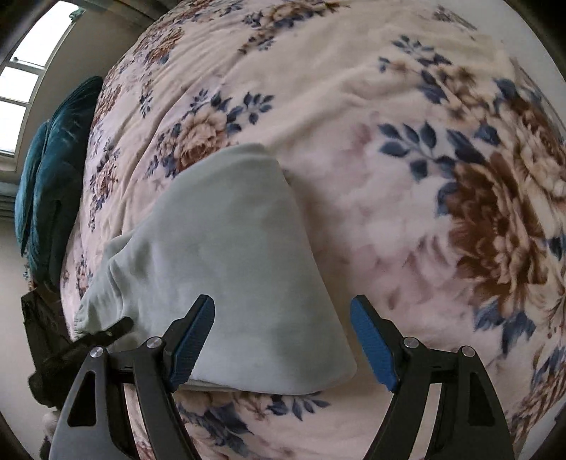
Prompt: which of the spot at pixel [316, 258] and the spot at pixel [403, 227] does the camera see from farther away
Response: The spot at pixel [316, 258].

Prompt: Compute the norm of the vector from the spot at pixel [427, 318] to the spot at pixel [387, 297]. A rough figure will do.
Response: 45 millimetres.

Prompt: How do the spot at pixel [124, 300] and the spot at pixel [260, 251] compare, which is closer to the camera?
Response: The spot at pixel [260, 251].

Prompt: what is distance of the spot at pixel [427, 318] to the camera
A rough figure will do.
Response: 150 millimetres.

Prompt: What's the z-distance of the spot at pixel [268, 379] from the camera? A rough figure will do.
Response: 151 millimetres.

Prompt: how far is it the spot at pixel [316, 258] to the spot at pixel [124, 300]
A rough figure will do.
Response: 292 millimetres.

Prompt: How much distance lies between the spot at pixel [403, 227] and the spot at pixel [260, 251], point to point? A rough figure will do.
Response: 118 millimetres.

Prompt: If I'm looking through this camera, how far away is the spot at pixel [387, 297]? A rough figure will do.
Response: 165 millimetres.

